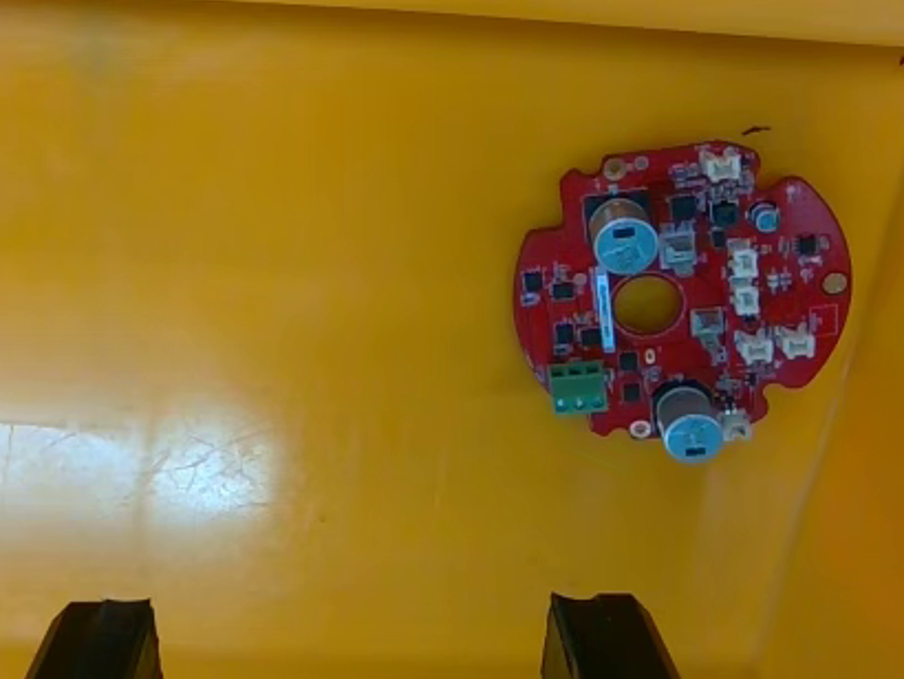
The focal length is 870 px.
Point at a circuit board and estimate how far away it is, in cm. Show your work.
Location: (752, 289)
Edge pixels: (517, 323), (849, 276)
Apparent size = √((849 - 517)² + (323 - 276)²) = 335 px
Real size ≈ 9.0 cm
Distance = focal length × real size / apparent size = 870 × 9.0 / 335 = 23.4 cm
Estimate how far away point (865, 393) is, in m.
0.26
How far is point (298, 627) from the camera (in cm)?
29.6
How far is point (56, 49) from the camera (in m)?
0.22
